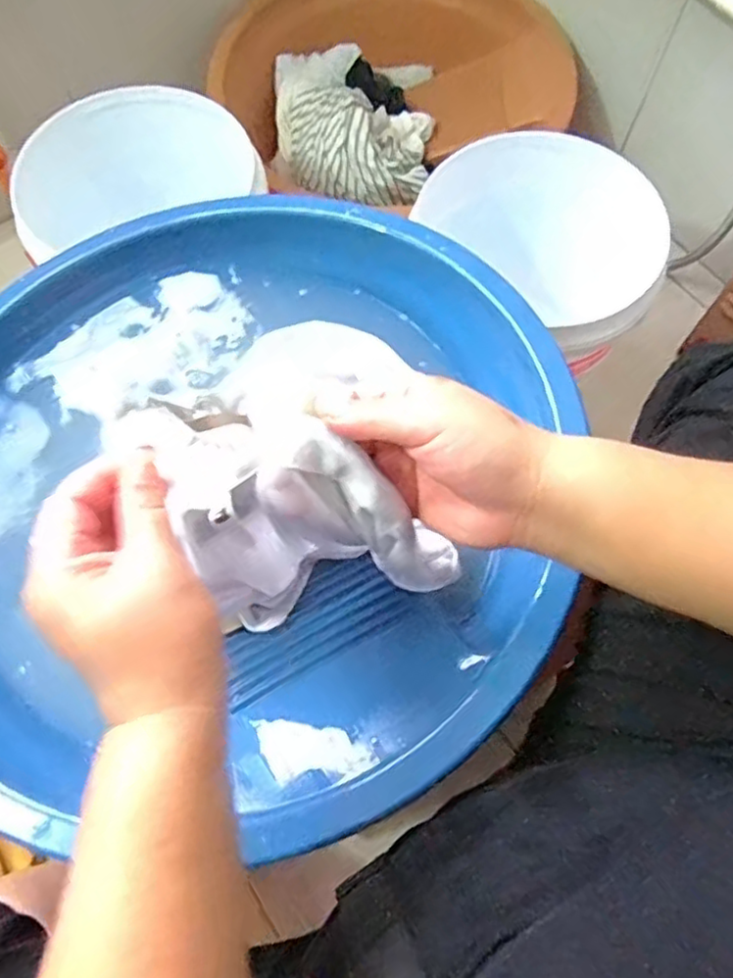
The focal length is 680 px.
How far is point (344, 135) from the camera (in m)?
0.889
